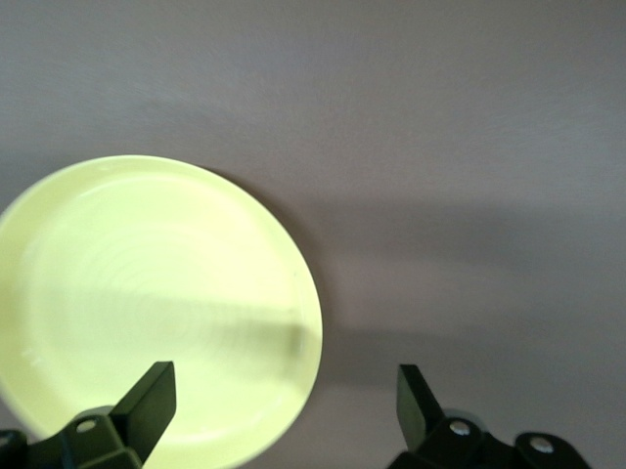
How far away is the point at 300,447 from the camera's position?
0.232 metres

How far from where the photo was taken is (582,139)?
20.1 cm

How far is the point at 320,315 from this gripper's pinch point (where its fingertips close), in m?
0.048

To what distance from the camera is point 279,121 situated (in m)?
0.202

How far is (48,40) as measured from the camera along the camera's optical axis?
0.648ft

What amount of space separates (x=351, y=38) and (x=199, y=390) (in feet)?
0.702

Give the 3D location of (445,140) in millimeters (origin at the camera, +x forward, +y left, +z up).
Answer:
(202, -70, 51)

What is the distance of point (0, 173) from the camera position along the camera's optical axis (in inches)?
8.21

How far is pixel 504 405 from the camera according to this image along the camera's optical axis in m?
0.225

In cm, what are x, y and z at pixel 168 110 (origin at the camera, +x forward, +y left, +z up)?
(20.2, 7.9, 6.7)

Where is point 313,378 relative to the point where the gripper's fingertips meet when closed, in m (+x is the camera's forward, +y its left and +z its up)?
(0.044, -0.010, -0.019)

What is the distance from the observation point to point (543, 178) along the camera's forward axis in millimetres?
205

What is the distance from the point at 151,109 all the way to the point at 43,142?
2.48 inches

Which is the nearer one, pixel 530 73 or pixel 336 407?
pixel 530 73

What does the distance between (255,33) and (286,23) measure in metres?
0.016

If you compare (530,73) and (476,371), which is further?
(476,371)

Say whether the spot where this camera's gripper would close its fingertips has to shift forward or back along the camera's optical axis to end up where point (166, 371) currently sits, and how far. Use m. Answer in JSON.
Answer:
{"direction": "back", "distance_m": 0.023}

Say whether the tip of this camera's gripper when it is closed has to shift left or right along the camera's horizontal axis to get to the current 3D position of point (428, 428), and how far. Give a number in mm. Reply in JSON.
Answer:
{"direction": "right", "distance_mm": 45}

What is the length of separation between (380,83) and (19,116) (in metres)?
0.195

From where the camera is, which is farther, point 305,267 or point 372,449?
point 372,449

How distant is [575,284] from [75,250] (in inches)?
11.13

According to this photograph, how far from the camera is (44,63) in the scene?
199 millimetres

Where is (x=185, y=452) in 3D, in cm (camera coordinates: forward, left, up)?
(22.3, 7.7, -12.9)

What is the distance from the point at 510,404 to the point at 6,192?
1.038 ft

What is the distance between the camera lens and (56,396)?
0.220 m
